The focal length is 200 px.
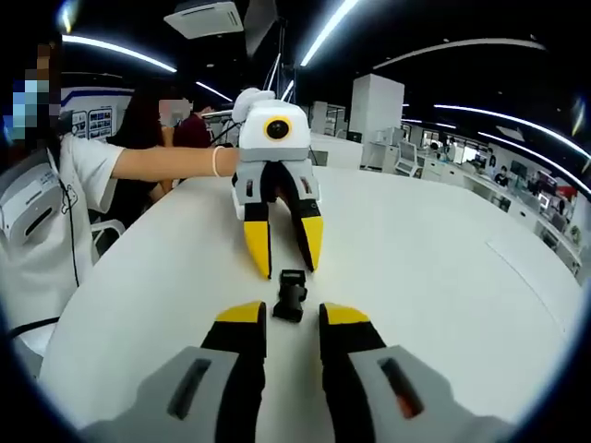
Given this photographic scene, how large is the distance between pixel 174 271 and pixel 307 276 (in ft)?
0.415

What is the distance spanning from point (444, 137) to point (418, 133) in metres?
0.844

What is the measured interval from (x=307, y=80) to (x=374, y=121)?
2.309m

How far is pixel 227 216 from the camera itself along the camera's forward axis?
263mm

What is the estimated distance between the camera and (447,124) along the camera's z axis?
361.8 cm

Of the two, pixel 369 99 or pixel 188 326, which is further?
pixel 369 99

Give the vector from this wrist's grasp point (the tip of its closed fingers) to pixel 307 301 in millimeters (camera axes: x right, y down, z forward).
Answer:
(-2, 9, 17)

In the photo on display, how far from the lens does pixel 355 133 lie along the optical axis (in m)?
4.207

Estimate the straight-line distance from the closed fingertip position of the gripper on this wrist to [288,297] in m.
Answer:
0.017

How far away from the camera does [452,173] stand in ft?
6.497

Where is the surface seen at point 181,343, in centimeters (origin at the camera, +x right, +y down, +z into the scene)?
(-7.9, 8.6, 9.8)

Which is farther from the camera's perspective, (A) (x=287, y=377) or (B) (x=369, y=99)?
(B) (x=369, y=99)

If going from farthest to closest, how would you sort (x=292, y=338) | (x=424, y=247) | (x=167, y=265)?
(x=424, y=247) → (x=167, y=265) → (x=292, y=338)

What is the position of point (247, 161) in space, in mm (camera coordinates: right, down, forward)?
(-51, -63, 199)

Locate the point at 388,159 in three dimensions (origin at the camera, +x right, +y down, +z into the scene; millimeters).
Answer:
(1863, -1224, 3434)

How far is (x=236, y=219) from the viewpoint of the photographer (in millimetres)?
257

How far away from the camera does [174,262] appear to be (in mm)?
167

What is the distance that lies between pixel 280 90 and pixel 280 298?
3.162 feet

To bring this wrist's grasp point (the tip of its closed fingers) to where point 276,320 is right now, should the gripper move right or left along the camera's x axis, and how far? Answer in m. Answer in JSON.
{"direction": "left", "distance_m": 0.025}

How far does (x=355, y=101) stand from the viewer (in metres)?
4.262

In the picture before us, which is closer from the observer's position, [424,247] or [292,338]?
[292,338]

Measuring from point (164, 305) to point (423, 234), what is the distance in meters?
0.330

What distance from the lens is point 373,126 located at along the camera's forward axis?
12.941 ft

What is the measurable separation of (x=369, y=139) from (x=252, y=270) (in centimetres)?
471.7

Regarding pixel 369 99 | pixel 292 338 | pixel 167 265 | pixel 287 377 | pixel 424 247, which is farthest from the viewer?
pixel 369 99

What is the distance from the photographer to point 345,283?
0.162 meters

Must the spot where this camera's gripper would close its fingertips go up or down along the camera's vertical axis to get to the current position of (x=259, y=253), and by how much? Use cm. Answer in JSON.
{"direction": "up", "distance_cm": 2.7}
